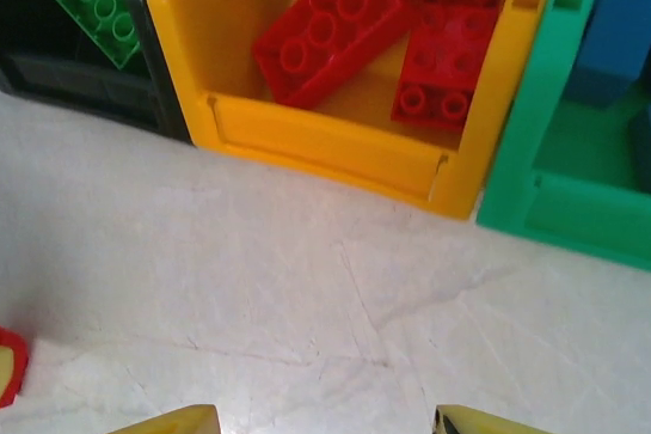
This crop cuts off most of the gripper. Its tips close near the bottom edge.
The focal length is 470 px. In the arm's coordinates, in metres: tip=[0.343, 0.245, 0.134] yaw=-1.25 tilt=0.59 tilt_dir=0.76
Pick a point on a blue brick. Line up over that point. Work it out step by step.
Blue brick: pixel (630, 6)
Where the gripper would land: (399, 349)
Error right in the image ≈ 0.083 m
Error up in the image ≈ 0.118 m
Image right, in the arm's axes = (cos(yaw), sin(yaw)) = (cos(-1.25), sin(-1.25)) = (0.315, -0.949)
Image up, in the arm's axes = (-sin(yaw), cos(yaw)) = (0.949, 0.315)
Move = error right · image right + error up · image up = 0.083 · (0.315, -0.949) + 0.118 · (0.949, 0.315) = (0.138, -0.042) m
New position = tip + move = (0.343, 0.245) + (0.138, -0.042) = (0.481, 0.203) m
Distance to move = √(0.138² + (-0.042)²) = 0.144 m
Already lined up (within 0.02 m)? 0.144 ≥ 0.02, so no
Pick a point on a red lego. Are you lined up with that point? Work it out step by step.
Red lego: pixel (356, 8)
Where the gripper would land: (399, 349)
Error right in the image ≈ -0.008 m
Error up in the image ≈ 0.135 m
Image right, in the arm's axes = (cos(yaw), sin(yaw)) = (cos(-1.25), sin(-1.25)) = (0.315, -0.949)
Image up, in the arm's axes = (-sin(yaw), cos(yaw)) = (0.949, 0.315)
Move = error right · image right + error up · image up = -0.008 · (0.315, -0.949) + 0.135 · (0.949, 0.315) = (0.126, 0.050) m
New position = tip + move = (0.343, 0.245) + (0.126, 0.050) = (0.469, 0.295) m
Distance to move = √(0.126² + 0.050²) = 0.136 m
Lined up (within 0.02 m)? 0.136 ≥ 0.02, so no
